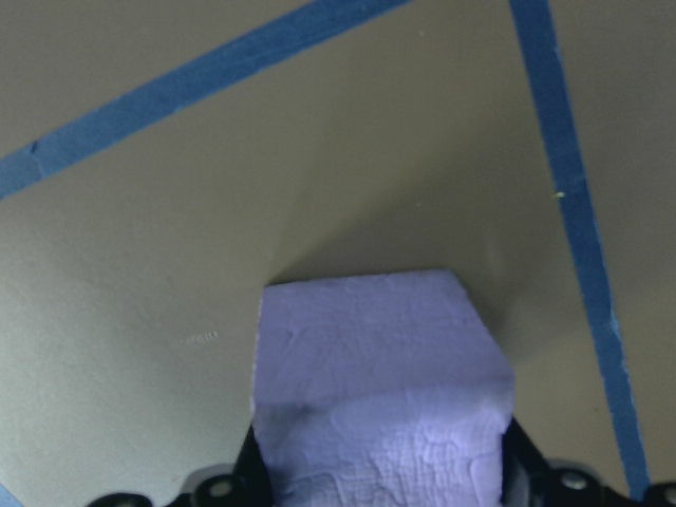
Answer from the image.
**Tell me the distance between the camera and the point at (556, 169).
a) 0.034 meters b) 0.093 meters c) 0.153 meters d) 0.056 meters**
c

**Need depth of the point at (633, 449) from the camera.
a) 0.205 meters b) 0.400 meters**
a

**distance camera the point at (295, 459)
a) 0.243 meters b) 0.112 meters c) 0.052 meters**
b

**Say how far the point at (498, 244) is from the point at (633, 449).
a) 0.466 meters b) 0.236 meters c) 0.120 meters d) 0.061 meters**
c

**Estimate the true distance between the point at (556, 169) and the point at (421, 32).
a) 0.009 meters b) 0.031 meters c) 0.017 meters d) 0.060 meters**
d

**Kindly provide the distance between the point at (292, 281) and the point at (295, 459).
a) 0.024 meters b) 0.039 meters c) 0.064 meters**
c

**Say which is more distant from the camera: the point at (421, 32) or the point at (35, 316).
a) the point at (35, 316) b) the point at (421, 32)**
a

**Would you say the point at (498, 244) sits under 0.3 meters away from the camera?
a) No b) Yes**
b

